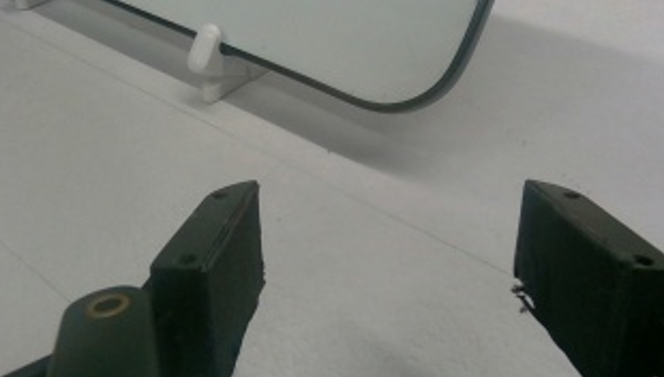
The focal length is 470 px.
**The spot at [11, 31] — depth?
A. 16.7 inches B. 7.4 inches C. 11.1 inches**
C

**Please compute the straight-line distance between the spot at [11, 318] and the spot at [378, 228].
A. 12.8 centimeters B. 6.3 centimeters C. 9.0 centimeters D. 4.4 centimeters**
A

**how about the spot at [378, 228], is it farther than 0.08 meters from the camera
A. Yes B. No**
A

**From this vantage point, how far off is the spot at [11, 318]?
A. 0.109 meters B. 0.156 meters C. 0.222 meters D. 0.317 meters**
B

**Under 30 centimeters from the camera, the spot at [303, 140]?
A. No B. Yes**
B

